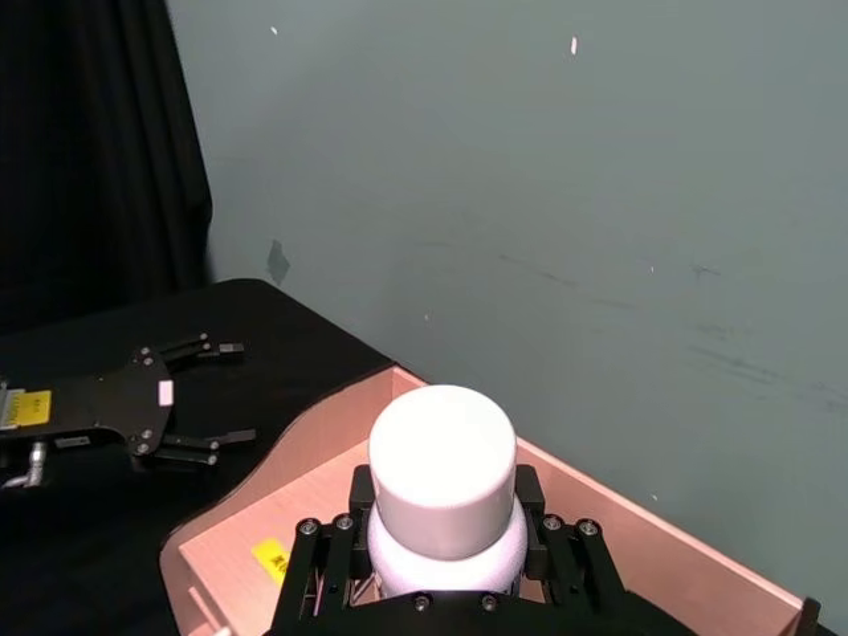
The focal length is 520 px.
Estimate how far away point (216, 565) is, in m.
0.30
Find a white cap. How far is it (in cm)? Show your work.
Location: (443, 440)
Endpoints: (442, 386), (442, 558)
Size in pixels = 558 - 386 = 172 px
Physical size ~ 4.2 cm
Distance from the camera = focal length * physical size / size in pixels = 520 * 4.2 / 172 = 12.7 cm
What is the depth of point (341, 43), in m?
0.57
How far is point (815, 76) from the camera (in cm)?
29.4
